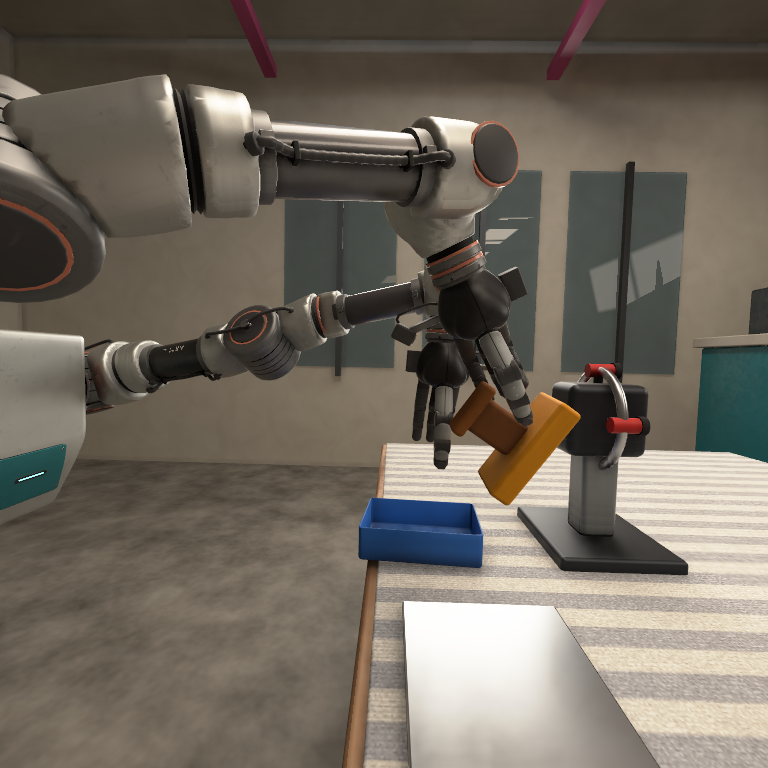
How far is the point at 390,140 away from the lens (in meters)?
0.30

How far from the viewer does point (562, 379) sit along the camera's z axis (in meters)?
4.36

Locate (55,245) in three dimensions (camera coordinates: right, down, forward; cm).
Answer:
(-18.9, -8.0, 23.3)

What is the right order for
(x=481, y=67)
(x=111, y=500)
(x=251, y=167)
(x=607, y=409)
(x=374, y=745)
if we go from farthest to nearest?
(x=481, y=67)
(x=111, y=500)
(x=607, y=409)
(x=374, y=745)
(x=251, y=167)

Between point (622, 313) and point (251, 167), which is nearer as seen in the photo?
point (251, 167)

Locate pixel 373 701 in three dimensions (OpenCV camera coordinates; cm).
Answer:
(-1.1, 33.4, 42.5)

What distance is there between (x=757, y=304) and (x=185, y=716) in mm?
4188

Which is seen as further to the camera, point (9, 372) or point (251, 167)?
point (9, 372)

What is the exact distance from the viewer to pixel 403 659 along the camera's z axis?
48.6 cm

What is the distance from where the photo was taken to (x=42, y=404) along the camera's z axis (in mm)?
599

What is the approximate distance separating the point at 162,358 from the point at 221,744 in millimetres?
1271

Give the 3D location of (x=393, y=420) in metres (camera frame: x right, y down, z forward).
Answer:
(0.104, 0.400, 4.427)

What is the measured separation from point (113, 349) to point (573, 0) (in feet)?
16.57

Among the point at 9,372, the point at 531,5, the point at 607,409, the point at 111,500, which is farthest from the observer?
the point at 531,5

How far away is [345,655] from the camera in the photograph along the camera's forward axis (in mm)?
1621

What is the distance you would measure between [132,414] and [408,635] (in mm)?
4875

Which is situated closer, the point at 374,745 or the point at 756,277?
the point at 374,745

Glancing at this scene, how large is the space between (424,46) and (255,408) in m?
4.20

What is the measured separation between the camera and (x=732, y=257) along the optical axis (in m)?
4.25

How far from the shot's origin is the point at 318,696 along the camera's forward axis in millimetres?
1422

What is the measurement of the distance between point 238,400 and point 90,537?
80.09 inches

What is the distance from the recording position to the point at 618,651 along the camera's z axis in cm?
50.8

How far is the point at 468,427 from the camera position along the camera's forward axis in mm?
456
